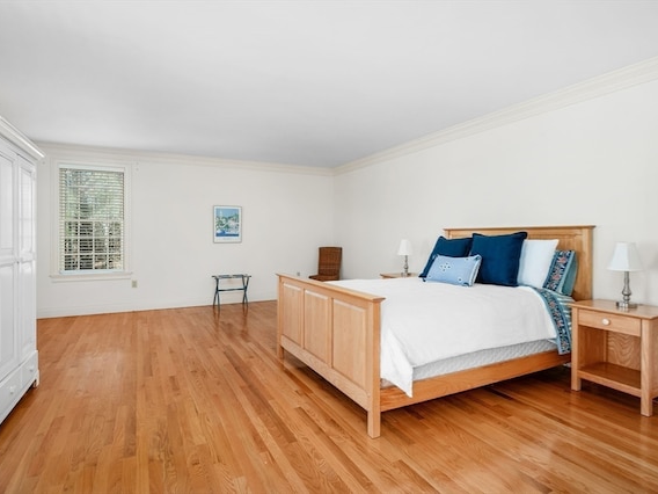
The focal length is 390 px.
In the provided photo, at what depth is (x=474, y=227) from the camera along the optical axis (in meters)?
4.37

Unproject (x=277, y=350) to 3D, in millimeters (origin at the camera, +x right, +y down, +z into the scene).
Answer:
(-517, 1044, 3913)

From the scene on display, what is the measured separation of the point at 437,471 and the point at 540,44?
109 inches

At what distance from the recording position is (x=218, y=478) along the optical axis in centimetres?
189

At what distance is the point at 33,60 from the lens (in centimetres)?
295

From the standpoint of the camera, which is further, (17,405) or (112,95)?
(112,95)

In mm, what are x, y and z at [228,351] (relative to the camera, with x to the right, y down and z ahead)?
(-1016, 1065, 3954)

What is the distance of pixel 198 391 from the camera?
9.73 feet

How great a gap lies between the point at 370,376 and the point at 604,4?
2536mm

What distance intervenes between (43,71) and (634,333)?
480 cm

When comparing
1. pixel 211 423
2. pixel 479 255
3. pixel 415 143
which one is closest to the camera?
pixel 211 423

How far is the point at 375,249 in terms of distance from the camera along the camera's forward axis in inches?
247

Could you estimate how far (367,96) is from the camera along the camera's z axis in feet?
12.0

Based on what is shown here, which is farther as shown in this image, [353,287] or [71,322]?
[71,322]

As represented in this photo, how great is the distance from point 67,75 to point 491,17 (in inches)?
128

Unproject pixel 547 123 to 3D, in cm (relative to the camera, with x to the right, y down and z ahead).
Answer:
(208, -117, 365)

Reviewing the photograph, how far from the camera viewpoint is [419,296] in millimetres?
2752

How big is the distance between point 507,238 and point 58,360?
435cm

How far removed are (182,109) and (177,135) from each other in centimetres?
111

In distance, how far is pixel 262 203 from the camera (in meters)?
6.98

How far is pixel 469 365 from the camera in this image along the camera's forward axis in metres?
2.65

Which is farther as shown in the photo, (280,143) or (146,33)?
(280,143)

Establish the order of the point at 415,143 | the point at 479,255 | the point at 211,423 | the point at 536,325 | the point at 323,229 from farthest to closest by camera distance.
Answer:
1. the point at 323,229
2. the point at 415,143
3. the point at 479,255
4. the point at 536,325
5. the point at 211,423
